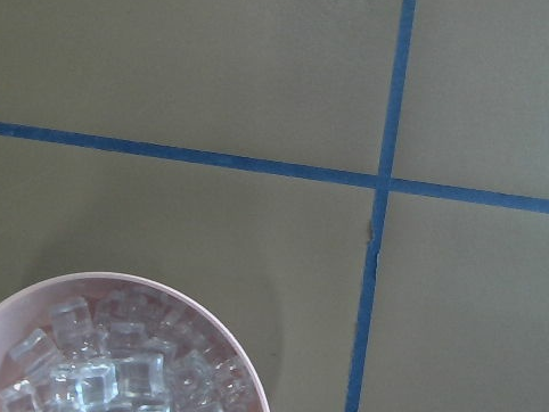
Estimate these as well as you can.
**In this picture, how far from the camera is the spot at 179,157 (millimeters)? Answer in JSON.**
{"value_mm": 406}

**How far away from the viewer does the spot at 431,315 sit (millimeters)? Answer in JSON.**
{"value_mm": 391}

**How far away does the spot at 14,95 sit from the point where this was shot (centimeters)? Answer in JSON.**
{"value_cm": 41.5}

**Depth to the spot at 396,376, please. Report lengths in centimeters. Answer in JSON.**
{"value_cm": 39.0}

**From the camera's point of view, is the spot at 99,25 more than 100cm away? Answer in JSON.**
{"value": false}

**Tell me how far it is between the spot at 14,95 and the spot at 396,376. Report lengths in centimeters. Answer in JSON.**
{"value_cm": 36.5}

